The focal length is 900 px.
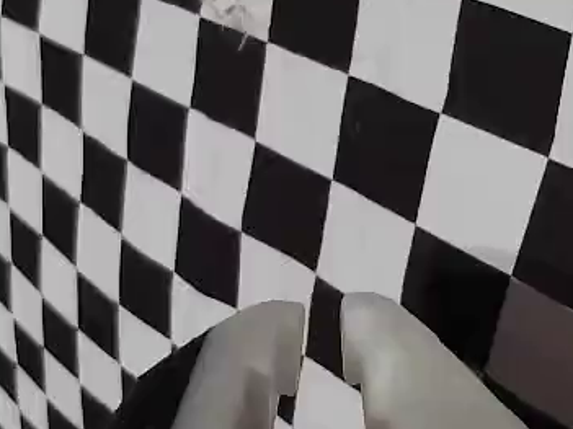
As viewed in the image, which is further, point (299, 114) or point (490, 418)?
point (299, 114)

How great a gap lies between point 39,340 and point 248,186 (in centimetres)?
12.2

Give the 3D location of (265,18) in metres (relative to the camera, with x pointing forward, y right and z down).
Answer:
(0.165, -0.004, -0.036)

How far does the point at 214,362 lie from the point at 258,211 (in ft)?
0.255

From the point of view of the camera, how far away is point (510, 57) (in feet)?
0.429

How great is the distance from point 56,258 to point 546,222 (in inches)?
6.11

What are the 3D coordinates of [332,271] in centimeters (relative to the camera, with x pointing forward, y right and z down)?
(16.9, 0.9, 1.1)

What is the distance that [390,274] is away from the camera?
0.519 ft

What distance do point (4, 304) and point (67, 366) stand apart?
0.040 m

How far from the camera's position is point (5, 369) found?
0.299m

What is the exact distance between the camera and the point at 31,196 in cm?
24.8

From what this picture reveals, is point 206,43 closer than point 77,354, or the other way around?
point 206,43

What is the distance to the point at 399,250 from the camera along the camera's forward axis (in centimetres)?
15.6

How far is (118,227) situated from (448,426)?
143 mm

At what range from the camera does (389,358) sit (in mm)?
103

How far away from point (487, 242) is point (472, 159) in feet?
0.045

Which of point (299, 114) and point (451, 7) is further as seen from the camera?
point (299, 114)

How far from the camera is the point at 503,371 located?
0.146 meters

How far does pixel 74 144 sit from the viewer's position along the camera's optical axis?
22.4 centimetres

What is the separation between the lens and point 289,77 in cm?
16.4

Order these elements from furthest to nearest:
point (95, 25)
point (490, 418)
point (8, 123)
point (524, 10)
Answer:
point (8, 123), point (95, 25), point (524, 10), point (490, 418)

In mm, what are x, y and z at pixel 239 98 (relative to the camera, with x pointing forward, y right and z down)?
(175, -9, -23)

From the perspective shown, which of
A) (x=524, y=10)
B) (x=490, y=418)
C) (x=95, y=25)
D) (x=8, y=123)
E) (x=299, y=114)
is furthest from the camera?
(x=8, y=123)
